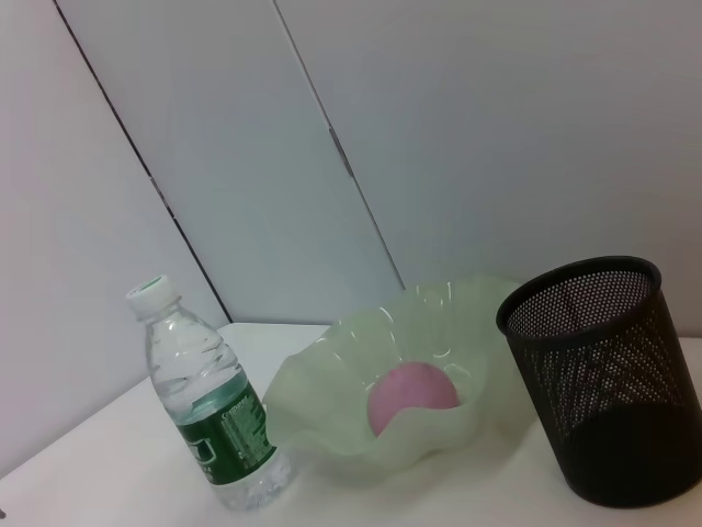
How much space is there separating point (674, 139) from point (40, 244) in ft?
2.293

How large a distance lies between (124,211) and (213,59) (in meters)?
0.296

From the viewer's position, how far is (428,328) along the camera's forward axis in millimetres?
566

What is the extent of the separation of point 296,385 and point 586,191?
262 mm

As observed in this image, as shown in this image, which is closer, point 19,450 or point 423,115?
point 423,115

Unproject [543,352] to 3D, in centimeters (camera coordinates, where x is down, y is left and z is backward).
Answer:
(4.2, -8.8, -31.6)

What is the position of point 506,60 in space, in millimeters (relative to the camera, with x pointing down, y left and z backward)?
(-132, -96, -433)

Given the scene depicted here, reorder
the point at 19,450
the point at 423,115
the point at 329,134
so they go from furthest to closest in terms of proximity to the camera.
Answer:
the point at 19,450 → the point at 329,134 → the point at 423,115

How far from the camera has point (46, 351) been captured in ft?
2.631

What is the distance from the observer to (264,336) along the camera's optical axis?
823 mm

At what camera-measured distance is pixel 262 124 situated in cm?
65.4

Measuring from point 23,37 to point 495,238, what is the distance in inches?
24.72

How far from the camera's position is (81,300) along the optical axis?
829 millimetres

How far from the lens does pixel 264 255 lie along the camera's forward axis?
78.6cm

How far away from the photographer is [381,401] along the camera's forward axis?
0.457 metres

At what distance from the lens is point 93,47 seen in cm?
81.7

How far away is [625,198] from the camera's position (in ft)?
1.396

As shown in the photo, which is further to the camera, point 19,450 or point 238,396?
point 19,450

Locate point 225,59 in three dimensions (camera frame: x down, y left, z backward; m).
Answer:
(-0.197, 0.128, -0.642)

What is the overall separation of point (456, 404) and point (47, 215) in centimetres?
58.2

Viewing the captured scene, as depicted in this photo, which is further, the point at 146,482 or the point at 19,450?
the point at 19,450

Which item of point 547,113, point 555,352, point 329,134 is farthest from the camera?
point 329,134

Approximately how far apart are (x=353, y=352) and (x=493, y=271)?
136 mm
